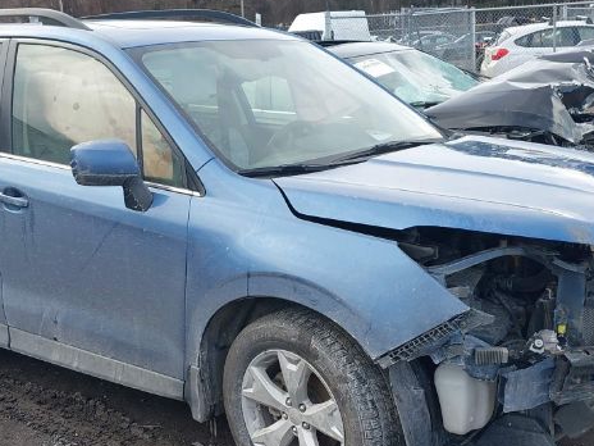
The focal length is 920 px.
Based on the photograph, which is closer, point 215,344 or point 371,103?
point 215,344

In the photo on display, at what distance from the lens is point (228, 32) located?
482 cm

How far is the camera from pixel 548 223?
328 centimetres

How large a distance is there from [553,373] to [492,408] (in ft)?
0.85

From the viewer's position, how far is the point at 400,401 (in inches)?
131

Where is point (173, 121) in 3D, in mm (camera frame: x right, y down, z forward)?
(-534, -438, 3998)

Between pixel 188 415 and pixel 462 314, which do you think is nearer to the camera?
pixel 462 314

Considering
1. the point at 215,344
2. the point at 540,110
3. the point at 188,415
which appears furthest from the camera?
the point at 540,110

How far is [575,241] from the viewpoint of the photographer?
127 inches

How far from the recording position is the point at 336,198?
3.57 meters

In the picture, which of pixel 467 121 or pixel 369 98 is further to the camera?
pixel 467 121

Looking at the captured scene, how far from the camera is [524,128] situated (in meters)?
6.85

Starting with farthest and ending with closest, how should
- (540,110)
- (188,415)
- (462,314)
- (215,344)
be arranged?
(540,110) → (188,415) → (215,344) → (462,314)

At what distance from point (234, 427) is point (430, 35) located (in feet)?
57.5

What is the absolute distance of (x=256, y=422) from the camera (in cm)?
376

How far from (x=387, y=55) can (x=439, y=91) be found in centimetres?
77

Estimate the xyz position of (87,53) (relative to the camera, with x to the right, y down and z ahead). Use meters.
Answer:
(-0.98, -0.79, 4.36)

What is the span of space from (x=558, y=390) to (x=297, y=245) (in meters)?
1.11

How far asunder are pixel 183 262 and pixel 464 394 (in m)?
1.28

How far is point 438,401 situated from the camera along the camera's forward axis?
134 inches

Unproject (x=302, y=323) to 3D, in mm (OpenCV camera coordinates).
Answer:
(22, 388, 3522)

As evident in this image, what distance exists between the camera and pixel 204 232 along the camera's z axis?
3767mm

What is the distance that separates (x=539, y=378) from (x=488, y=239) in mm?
556
